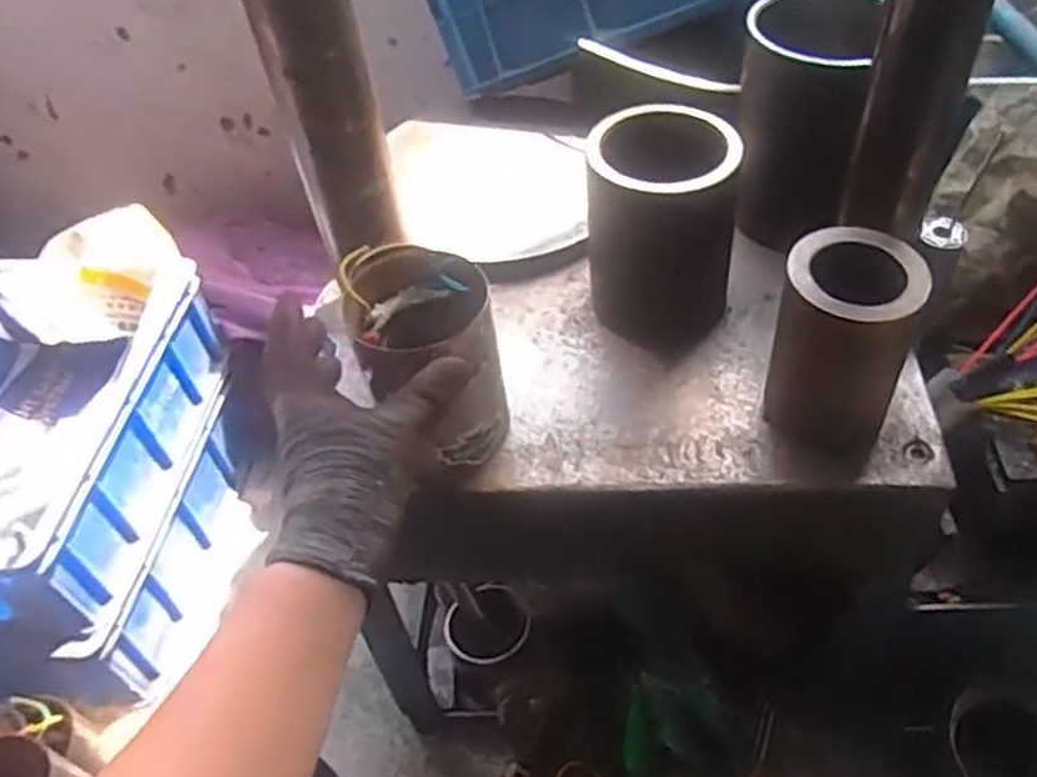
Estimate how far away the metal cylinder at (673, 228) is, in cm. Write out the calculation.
Edge pixels: (663, 104), (663, 351)
True span ≈ 19.0 cm
Span in the image = 351 − 104 = 247 px
Focal length ≈ 840 px
Distance = focal length × true span / span in the image = 840 × 19.0 / 247 = 64.6 cm
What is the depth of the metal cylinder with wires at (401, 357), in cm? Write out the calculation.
Edge pixels: (408, 243), (443, 466)
True span ≈ 15.4 cm
Span in the image = √((443 − 408)² + (466 − 243)²) = 226 px
Distance = focal length × true span / span in the image = 840 × 15.4 / 226 = 57.2 cm
